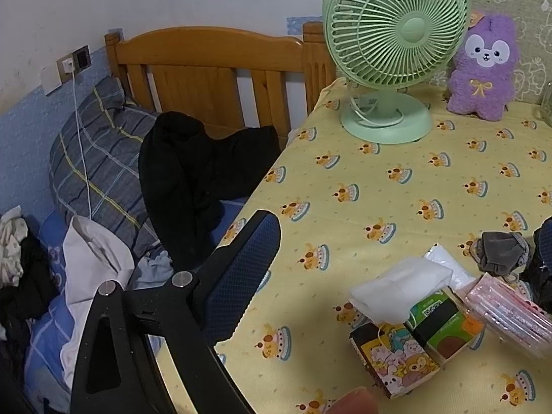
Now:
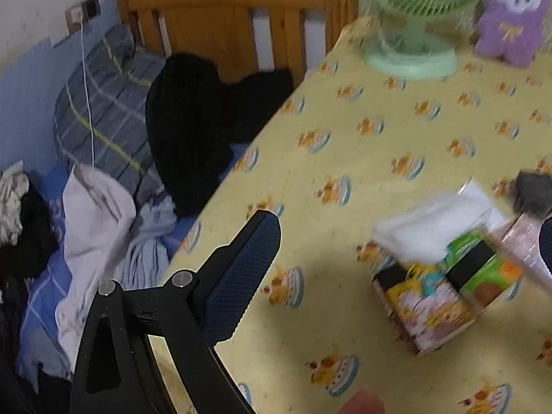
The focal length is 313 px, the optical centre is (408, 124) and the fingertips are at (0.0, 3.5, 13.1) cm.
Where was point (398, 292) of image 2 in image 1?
[371, 347]
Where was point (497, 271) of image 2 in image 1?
[459, 327]
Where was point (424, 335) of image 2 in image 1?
[394, 382]
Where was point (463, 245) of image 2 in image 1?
[427, 305]
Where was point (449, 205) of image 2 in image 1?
[416, 270]
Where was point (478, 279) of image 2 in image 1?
[442, 335]
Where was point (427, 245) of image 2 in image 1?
[397, 305]
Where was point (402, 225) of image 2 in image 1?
[375, 289]
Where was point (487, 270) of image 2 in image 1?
[449, 326]
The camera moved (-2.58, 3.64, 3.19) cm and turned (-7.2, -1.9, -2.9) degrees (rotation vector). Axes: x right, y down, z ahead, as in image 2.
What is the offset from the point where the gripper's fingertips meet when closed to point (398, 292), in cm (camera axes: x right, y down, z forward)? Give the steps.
Same point in image 1: (371, 347)
Lens distortion: too large to triangulate
Estimated depth ≈ 21.0 cm
Right of the camera ≈ -0.7 cm
Down from the camera ≈ 12.6 cm
From the fingertips = (right, down, depth) − fingertips = (-0.7, 12.6, 21.0) − (0.0, 3.5, 13.1) = (-0.7, 9.1, 7.9) cm
Is that point where the fingertips would close? no
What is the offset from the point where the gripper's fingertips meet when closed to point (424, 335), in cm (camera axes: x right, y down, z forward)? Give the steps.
Same point in image 1: (394, 382)
Lens distortion: too large to triangulate
Estimated depth ≈ 18.5 cm
Right of the camera ≈ 1.1 cm
Down from the camera ≈ 15.0 cm
From the fingertips = (right, down, depth) − fingertips = (1.1, 15.0, 18.5) − (0.0, 3.5, 13.1) = (1.1, 11.5, 5.4) cm
Is that point where the fingertips would close? no
